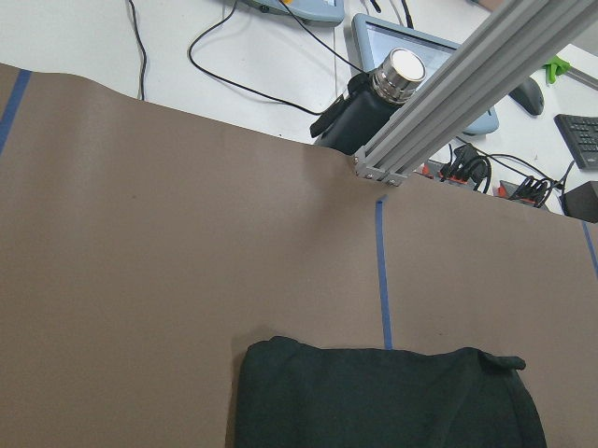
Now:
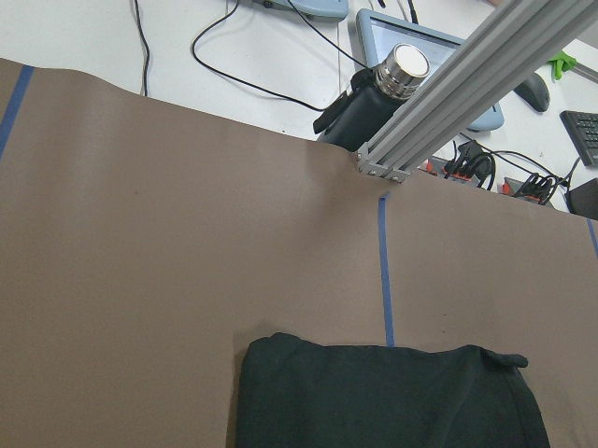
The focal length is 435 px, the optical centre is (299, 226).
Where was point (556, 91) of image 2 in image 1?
[550, 95]
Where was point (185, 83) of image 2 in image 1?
[182, 87]
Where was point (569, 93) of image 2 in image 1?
[563, 97]
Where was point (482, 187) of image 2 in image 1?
[478, 190]
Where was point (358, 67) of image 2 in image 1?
[354, 72]
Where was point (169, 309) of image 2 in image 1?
[167, 313]
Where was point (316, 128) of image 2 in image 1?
[313, 132]
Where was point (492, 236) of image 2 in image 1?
[489, 239]
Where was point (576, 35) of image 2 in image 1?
[571, 39]
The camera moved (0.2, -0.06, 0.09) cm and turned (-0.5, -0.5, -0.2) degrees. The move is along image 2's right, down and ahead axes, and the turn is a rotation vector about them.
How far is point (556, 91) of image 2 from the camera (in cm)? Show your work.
In image 1: (550, 95)
Lens distortion: small
Corrected for the turn = (550, 95) rotated by (0.5, 0.5, 0.2) degrees = (556, 91)
Shift in x = 556 - 556 = 0 px, too small to triangulate
Estimated depth ≈ 103.8 cm
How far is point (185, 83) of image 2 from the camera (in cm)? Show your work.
In image 1: (182, 87)
Lens distortion: small
Corrected for the turn = (182, 87) rotated by (0.5, 0.5, 0.2) degrees = (186, 83)
Shift in x = 186 - 185 = 1 px, too small to triangulate
Estimated depth ≈ 62.2 cm
